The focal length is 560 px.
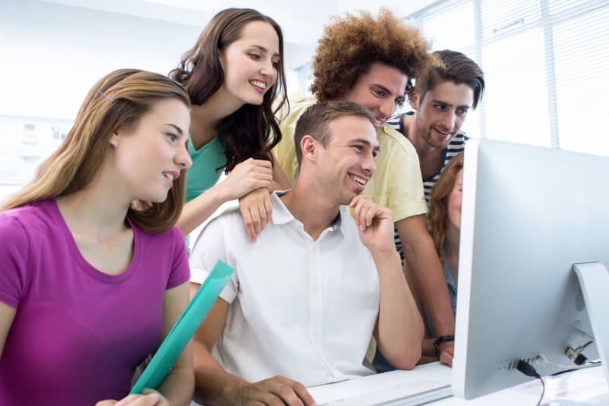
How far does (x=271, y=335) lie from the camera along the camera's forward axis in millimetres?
1429

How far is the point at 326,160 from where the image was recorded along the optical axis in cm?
168

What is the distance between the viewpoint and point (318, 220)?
5.48ft

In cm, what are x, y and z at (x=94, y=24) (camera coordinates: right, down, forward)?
(-174, -148, 477)

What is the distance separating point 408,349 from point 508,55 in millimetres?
3007

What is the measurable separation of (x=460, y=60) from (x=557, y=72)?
1.62 m

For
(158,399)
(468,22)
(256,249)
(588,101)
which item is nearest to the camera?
(158,399)

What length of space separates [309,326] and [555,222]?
30.1 inches

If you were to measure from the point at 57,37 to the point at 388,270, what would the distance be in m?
4.08

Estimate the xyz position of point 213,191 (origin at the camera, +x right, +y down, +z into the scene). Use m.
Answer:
(-0.28, -0.03, 1.72)

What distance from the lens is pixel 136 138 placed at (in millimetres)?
1058

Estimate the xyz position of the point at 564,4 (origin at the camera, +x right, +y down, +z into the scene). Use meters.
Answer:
(1.63, -1.24, 3.49)

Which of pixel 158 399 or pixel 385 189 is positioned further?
pixel 385 189

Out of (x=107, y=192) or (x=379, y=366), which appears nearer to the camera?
(x=107, y=192)

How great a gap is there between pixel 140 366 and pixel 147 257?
26 cm

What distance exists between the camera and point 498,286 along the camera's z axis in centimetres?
83

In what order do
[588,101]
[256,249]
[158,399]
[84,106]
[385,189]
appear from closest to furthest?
[158,399]
[84,106]
[256,249]
[385,189]
[588,101]

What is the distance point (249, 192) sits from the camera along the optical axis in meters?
1.61

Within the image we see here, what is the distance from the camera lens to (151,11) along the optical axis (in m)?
4.59

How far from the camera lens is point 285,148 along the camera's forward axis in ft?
7.24

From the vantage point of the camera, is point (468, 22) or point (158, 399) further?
point (468, 22)

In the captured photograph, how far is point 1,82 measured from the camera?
14.3ft

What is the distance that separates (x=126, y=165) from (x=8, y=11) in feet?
13.5
